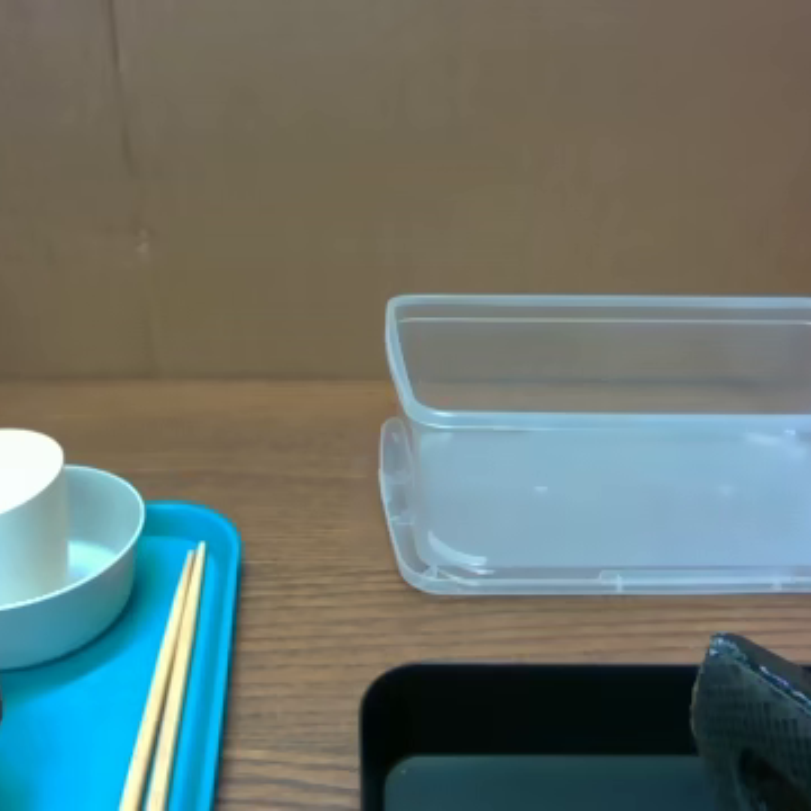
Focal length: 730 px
| the small white bowl at <46, 627> left or right of hand | Left. |
| forward reach from the fingertips to the small white bowl at <46, 627> | 0.179 metres. |
